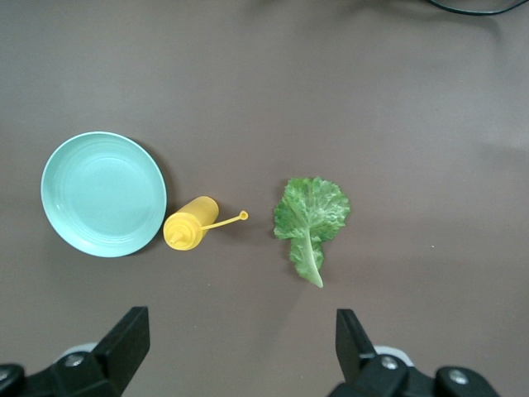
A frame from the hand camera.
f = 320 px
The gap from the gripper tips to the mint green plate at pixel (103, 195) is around 44.1 centimeters.
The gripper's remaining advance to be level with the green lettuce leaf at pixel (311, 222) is 34.2 centimeters.
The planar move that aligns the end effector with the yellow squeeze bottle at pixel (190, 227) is 7.8 centimeters to the left and 0.1 centimeters up.
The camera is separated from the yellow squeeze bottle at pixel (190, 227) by 38.0 centimeters.
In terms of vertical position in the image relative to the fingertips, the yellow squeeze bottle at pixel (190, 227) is further up.
